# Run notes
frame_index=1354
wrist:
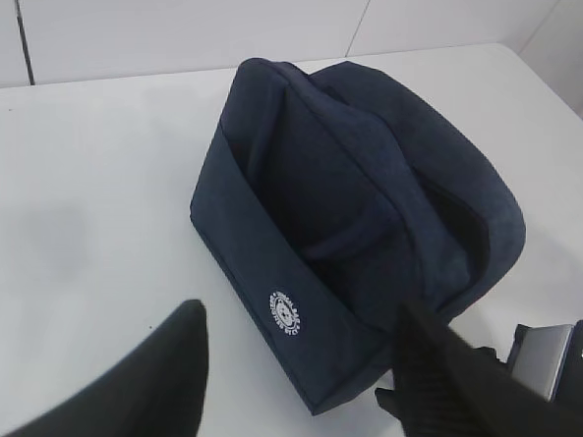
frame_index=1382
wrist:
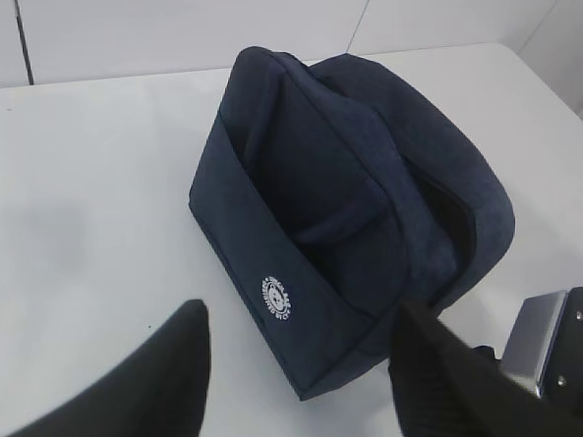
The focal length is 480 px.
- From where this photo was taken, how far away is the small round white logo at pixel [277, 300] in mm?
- 360 millimetres.
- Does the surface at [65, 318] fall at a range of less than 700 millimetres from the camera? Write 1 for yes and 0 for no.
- 1
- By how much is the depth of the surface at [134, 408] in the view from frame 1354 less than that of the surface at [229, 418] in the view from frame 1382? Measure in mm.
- 291 millimetres.
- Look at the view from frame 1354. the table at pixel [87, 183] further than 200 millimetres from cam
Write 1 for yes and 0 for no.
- 1
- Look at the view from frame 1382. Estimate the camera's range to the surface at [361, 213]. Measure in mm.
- 271 millimetres.
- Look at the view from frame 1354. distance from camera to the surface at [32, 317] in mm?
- 370 millimetres.
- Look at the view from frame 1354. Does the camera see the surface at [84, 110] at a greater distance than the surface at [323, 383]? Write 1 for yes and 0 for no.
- 1
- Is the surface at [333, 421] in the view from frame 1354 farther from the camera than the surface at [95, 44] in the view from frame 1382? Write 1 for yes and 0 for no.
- 0
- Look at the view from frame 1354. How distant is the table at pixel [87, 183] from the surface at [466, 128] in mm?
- 484 millimetres.
